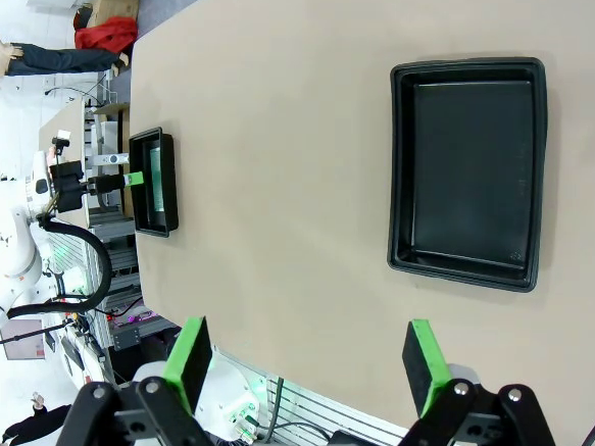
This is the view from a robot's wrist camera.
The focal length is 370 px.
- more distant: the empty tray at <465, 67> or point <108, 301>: Point <108, 301>.
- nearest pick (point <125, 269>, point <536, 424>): Point <536, 424>.
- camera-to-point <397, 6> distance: 32.1 centimeters.
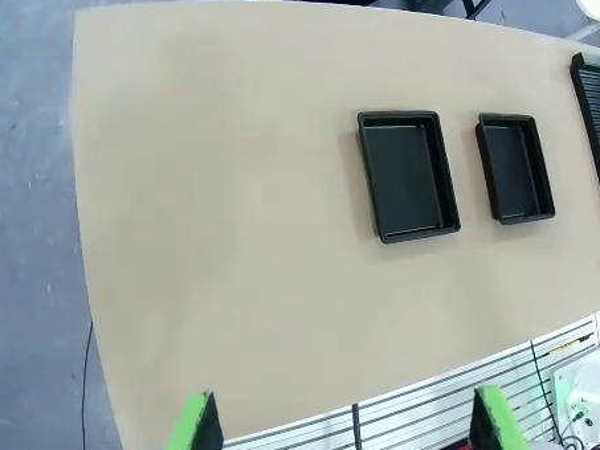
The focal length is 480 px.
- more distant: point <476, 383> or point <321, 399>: Point <476, 383>.
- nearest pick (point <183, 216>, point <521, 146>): Point <183, 216>.
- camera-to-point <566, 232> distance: 80.9 centimeters.
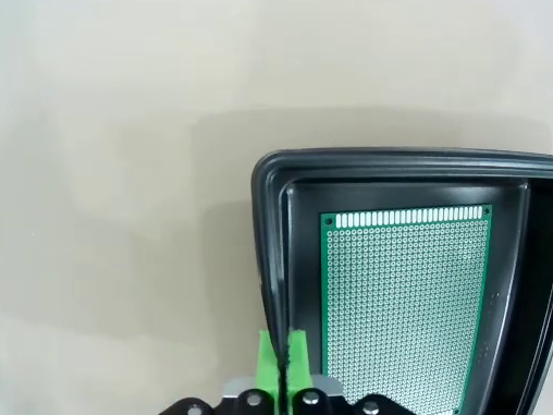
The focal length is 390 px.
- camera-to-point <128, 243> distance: 15.3 centimeters.
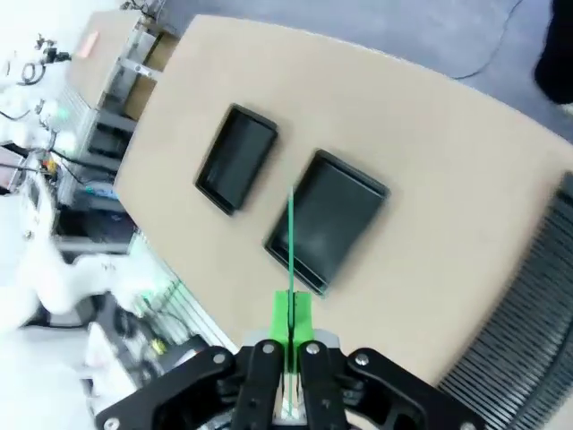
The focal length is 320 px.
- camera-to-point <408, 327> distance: 42.5 centimeters.
